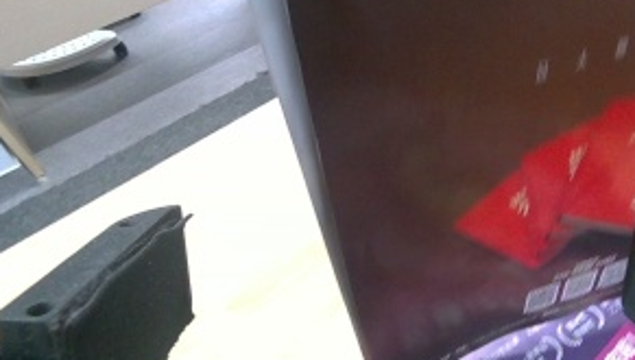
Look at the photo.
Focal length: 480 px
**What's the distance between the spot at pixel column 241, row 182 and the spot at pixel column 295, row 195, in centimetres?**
About 5.4 cm, straight-line.

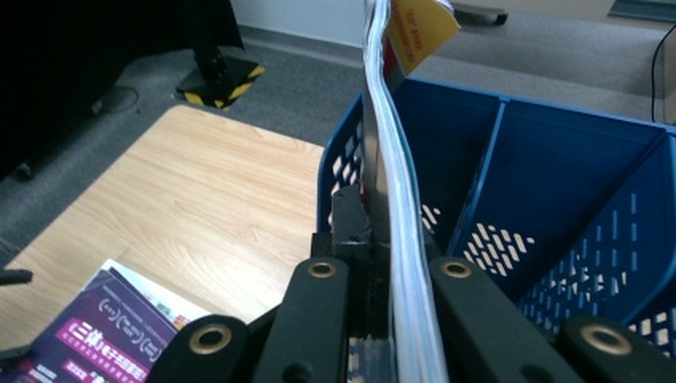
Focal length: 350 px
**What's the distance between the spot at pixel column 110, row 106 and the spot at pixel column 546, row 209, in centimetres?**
About 192.7 cm, straight-line.

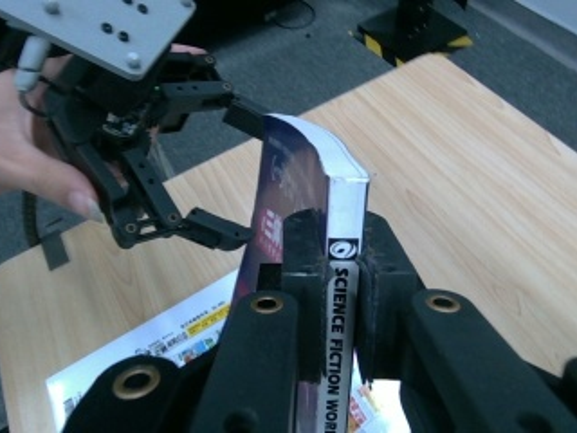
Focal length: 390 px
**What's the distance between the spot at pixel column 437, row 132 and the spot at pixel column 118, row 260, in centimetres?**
About 37.3 cm, straight-line.

